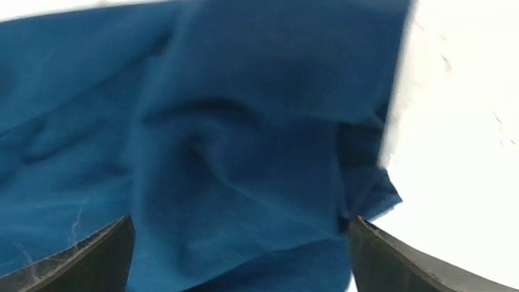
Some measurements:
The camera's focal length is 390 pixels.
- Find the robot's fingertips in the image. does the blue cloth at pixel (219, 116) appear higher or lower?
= higher
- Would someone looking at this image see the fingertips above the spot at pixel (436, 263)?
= yes
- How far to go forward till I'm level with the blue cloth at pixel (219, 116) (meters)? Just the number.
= 0.035
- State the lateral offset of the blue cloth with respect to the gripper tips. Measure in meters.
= left: 0.008
